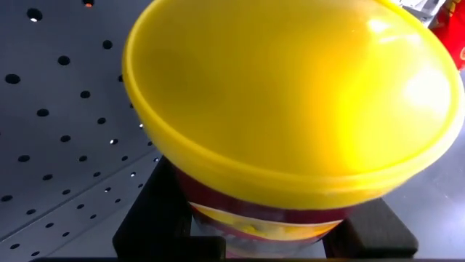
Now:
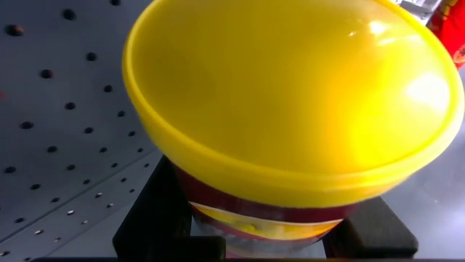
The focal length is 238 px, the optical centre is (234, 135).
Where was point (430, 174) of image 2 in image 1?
[438, 169]
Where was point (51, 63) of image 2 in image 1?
[68, 52]
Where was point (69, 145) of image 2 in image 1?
[81, 136]
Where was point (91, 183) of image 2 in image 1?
[101, 176]
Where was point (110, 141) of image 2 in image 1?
[120, 134]
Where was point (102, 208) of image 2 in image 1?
[110, 202]
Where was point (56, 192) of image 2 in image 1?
[66, 184]
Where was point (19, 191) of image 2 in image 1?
[31, 182]
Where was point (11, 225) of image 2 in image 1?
[23, 216]
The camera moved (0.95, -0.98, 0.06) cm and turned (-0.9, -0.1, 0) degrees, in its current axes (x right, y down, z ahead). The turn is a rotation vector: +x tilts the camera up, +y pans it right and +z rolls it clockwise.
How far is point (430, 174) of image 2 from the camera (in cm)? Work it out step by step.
Match in image 1: (438, 169)
Lens distortion: small
With the camera's turn undone = (438, 169) rotated by (0.9, 0.1, 0) degrees = (438, 165)
Disparity in y = 165 - 174 = -9 px, too small to triangulate
Depth: about 27.0 cm
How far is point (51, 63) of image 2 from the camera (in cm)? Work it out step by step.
Match in image 1: (68, 52)
Lens distortion: small
With the camera's turn undone = (68, 52) rotated by (0.9, 0.1, 0) degrees = (68, 48)
Disparity in x = 68 - 51 = 17 px
Pixels from centre = 68 - 234 = -166 px
Depth = (focal length * move right - pixels from centre * move ahead) / disparity = (238 * 0.95 - (-166) * 0.06) / 17 = (226.1 - (-9.96)) / 17 = 236.06 / 17 = 13.9 cm
